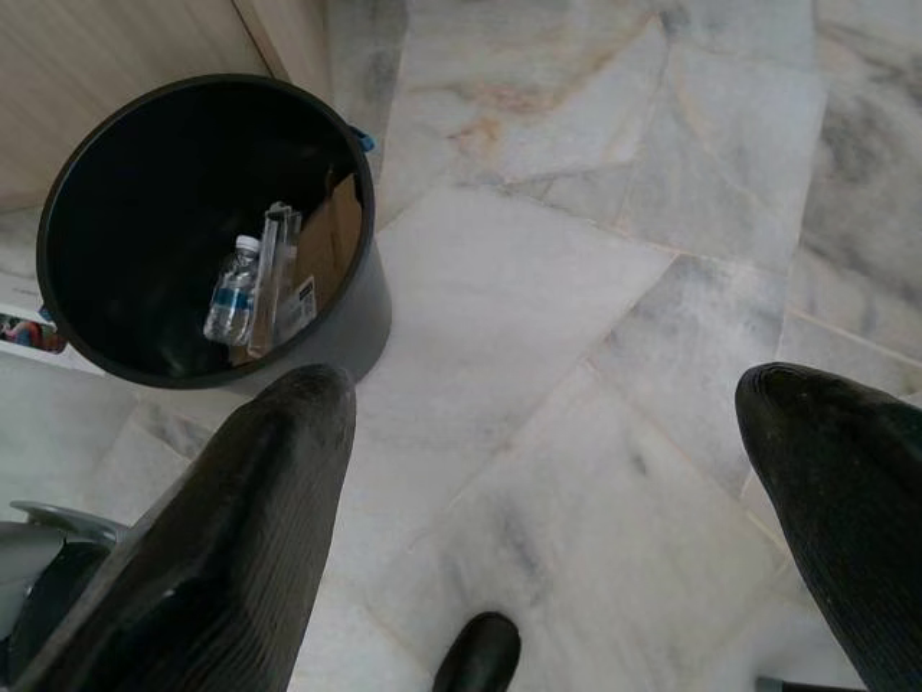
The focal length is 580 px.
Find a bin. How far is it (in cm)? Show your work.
Position in the image: (87, 173)
Edges: (36, 242), (374, 221)
Apparent size = √((374 − 36)² + (242 − 221)²) = 339 px
True size ≈ 28.8 cm
Distance from the camera = focal length × true size / apparent size = 580 × 28.8 / 339 = 49.3 cm
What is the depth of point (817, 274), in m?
0.719
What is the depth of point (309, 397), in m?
0.082
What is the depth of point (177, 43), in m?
0.543
